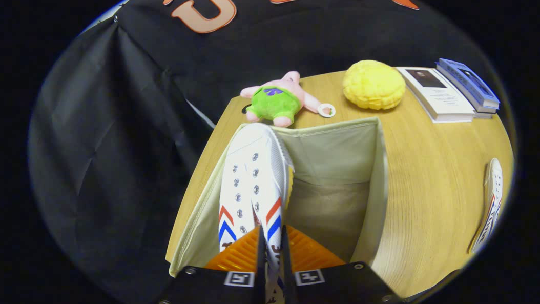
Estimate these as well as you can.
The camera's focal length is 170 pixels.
(1) Does the gap between the lens and point (329,205) exceed 20 cm?
Solution: yes
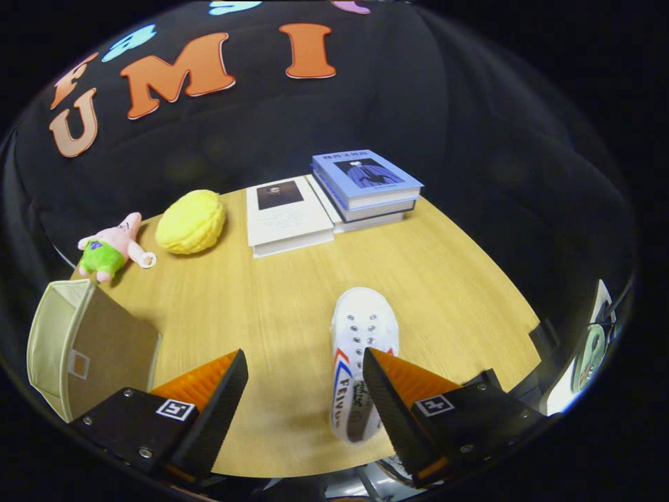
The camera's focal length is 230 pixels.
(2) Does the gap between the lens and the table at (270,314) exceed 49 cm?
Solution: no
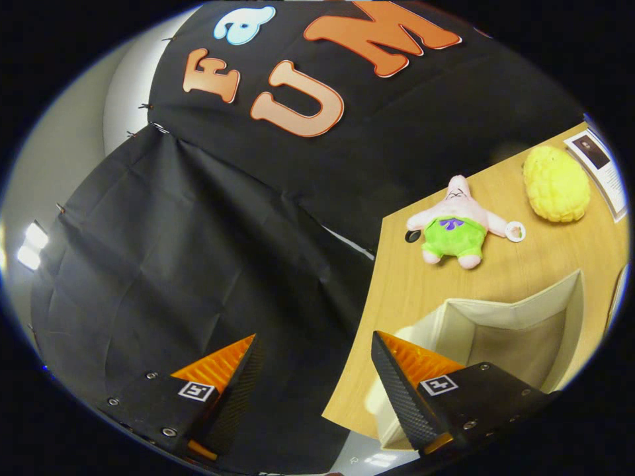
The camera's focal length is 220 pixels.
(3) Does the gap between the lens and the counter at (408,298) exceed 20 cm?
Solution: yes
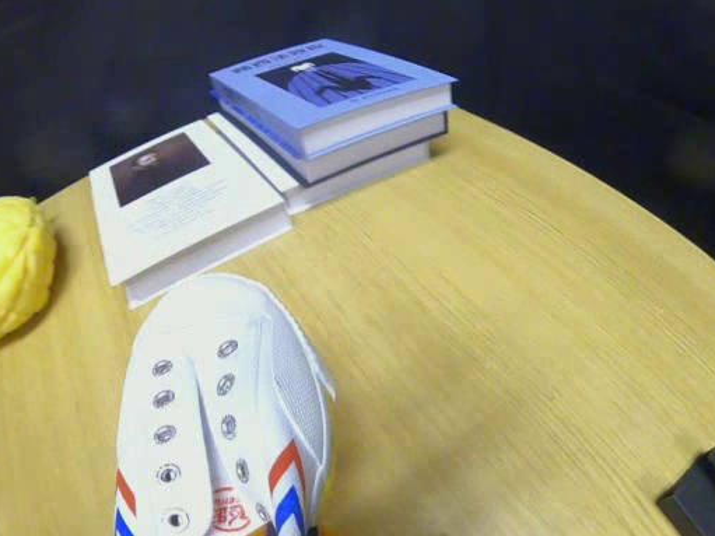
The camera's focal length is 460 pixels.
(4) Does the gap between the lens and point (533,498) exceed 32 cm?
Solution: no
